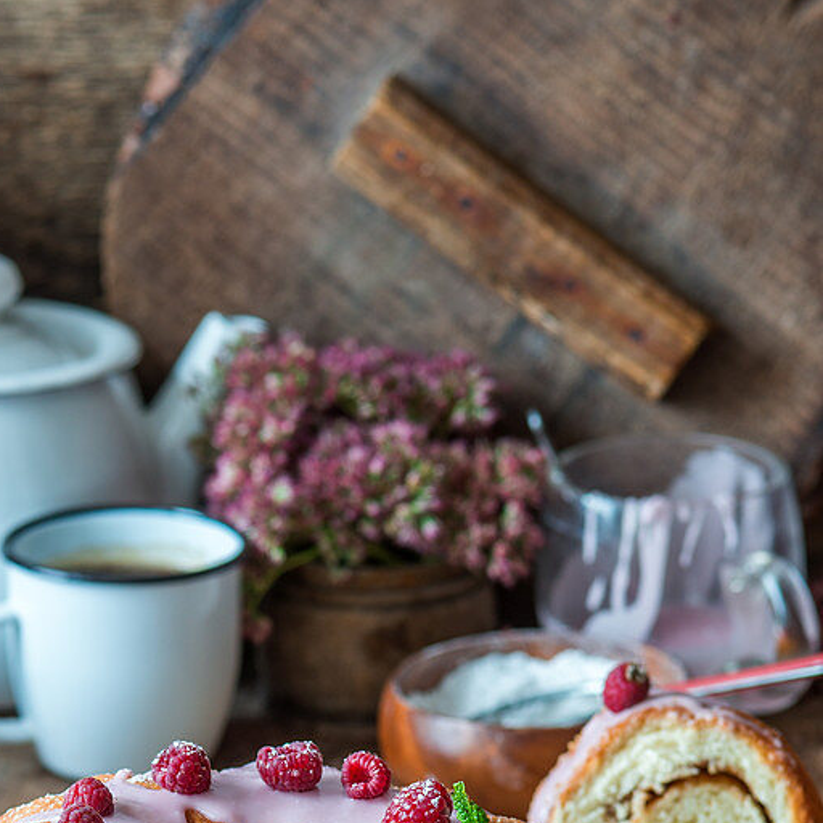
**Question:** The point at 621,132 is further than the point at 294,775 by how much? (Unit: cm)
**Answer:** Estimated 32.1 cm.

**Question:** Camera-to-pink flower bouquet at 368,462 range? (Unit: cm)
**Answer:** Close to 113.0 cm.

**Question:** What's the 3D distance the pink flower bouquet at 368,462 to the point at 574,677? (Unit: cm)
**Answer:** About 13.4 cm apart.

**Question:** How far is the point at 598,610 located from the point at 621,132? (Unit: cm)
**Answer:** Close to 19.2 cm.

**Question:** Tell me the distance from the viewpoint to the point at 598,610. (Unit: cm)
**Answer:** Its depth is about 115.5 cm.

